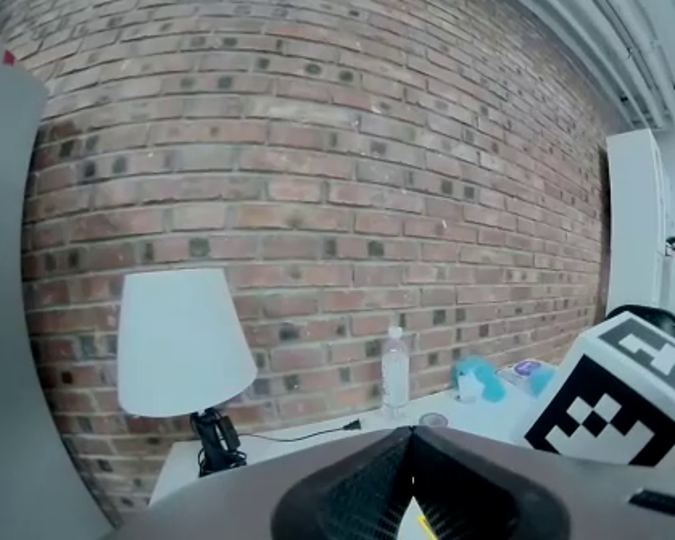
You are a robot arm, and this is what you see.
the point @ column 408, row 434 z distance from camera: 8.5 cm
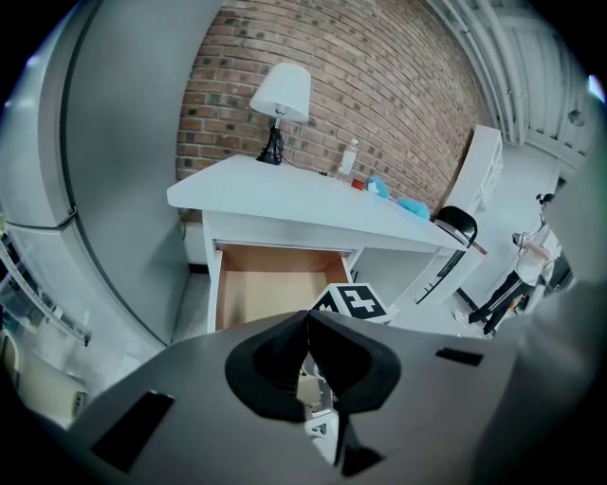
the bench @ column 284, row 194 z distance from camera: 21.4 cm
